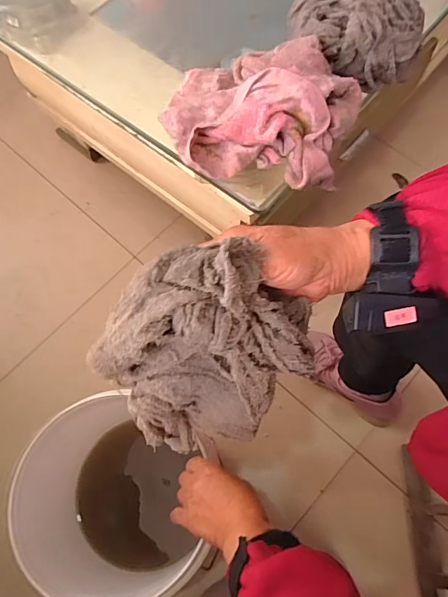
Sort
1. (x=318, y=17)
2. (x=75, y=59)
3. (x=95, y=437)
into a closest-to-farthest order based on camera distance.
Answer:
(x=318, y=17), (x=95, y=437), (x=75, y=59)

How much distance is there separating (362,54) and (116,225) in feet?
2.12

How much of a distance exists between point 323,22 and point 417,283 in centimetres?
32.1

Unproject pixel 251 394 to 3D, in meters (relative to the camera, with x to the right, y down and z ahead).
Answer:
(0.021, 0.073, 0.326)

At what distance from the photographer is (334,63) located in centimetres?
48.7

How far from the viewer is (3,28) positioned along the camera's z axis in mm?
791

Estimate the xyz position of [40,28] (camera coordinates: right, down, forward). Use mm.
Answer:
(-314, -464, 775)

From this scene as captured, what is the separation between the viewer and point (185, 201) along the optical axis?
0.82 metres

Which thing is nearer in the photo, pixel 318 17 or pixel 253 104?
pixel 253 104

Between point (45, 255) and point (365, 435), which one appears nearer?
point (365, 435)

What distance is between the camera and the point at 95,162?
3.371ft

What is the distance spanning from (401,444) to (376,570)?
206 mm

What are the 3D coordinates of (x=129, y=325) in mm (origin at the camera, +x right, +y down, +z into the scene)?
(-63, 18, 291)

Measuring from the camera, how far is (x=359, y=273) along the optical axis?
33.9 cm

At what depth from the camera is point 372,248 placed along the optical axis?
33.2 cm

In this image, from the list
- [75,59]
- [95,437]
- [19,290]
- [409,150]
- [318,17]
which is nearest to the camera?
[318,17]

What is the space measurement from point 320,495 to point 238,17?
0.87m

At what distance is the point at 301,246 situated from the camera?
1.022 ft

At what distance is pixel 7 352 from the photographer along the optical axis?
0.88 meters

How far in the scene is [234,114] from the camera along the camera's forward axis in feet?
1.49

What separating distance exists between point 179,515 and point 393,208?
39.8 centimetres

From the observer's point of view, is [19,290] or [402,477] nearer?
[402,477]

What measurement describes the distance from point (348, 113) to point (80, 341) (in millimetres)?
669
